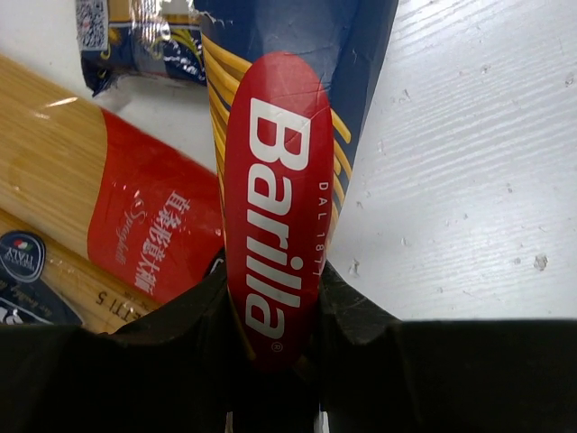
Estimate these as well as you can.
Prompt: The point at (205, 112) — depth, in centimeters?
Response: 18.8

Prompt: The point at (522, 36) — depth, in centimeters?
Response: 15.2

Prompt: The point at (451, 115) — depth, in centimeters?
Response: 16.5

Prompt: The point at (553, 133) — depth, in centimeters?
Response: 15.8

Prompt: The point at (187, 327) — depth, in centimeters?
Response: 7.3

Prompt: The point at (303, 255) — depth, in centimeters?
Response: 9.0

